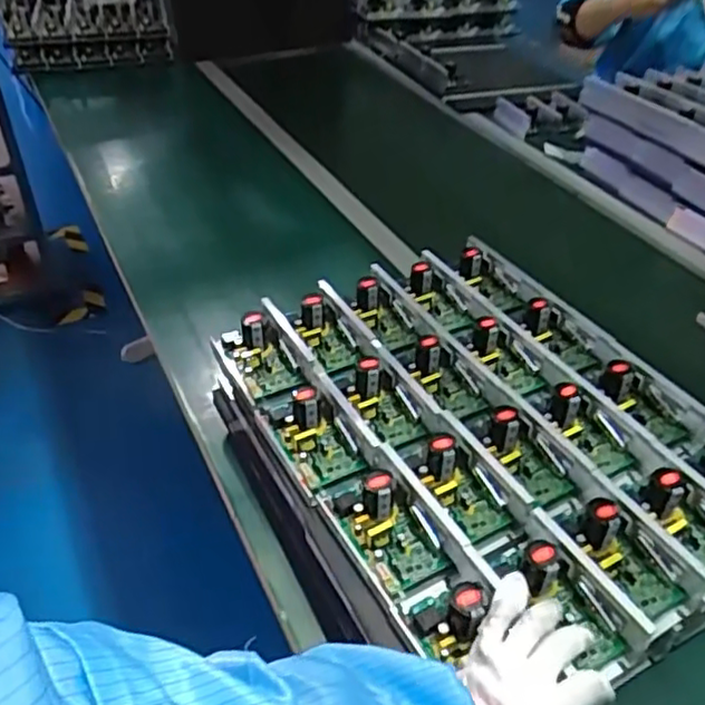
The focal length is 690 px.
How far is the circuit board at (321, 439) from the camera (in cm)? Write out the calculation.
Edge pixels: (282, 394), (340, 480)
Physical size ≈ 10.5 cm
Apparent size = √((340 − 282)² + (480 − 394)²) = 104 px
Distance = focal length × physical size ÷ apparent size = 690 × 10.5 ÷ 104 = 69.7 cm
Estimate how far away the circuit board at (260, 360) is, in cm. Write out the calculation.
Edge pixels: (243, 315), (287, 390)
Physical size ≈ 9.8 cm
Apparent size = √((287 − 243)² + (390 − 315)²) = 87 px
Distance = focal length × physical size ÷ apparent size = 690 × 9.8 ÷ 87 = 77.7 cm
